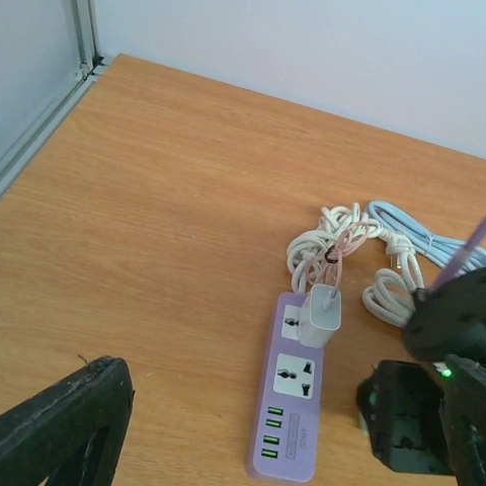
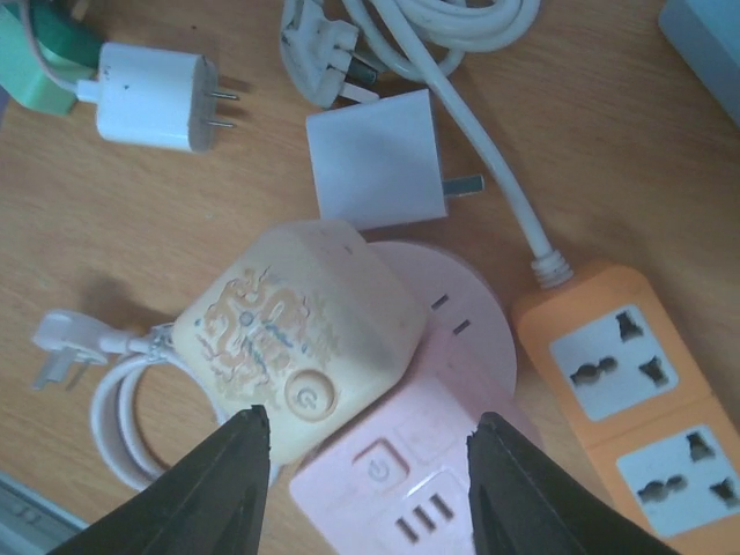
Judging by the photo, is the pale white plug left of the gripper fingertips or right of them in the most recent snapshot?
left
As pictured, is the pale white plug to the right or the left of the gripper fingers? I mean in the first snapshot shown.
right
